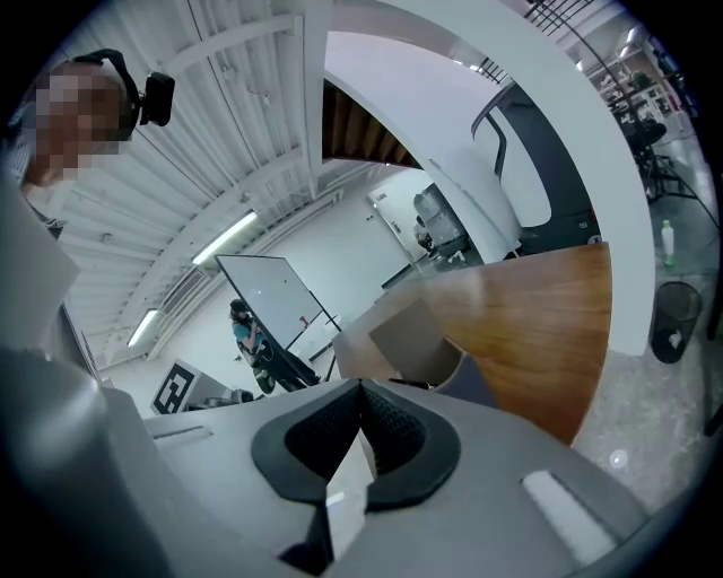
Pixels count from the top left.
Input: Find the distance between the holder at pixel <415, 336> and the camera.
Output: Its depth is about 0.20m.
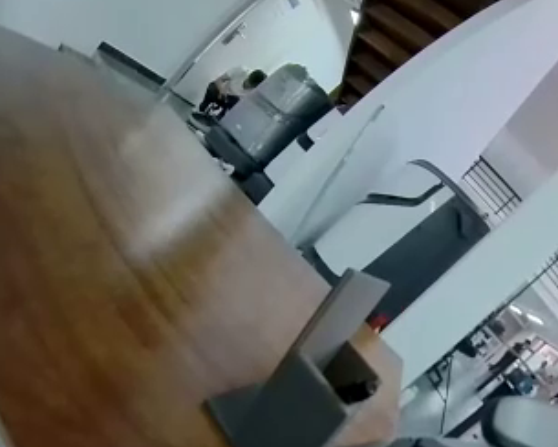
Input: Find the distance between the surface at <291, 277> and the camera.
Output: Its depth is about 0.53m.
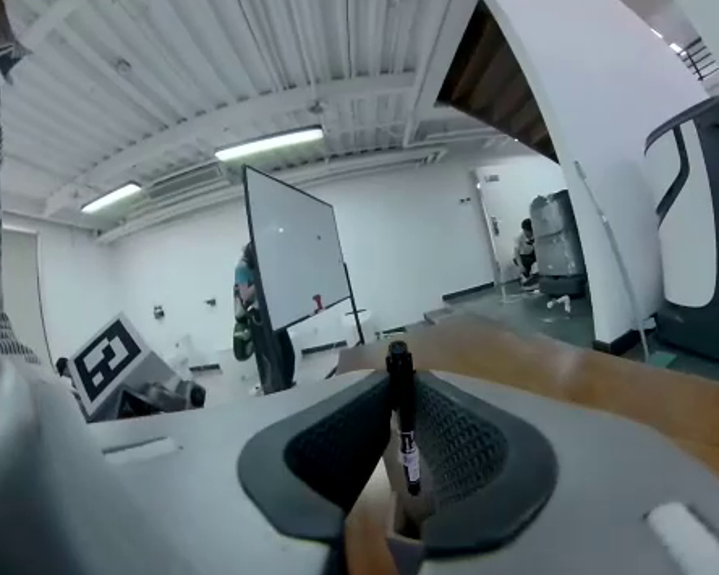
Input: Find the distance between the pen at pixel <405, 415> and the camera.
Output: Its depth is about 0.11m.
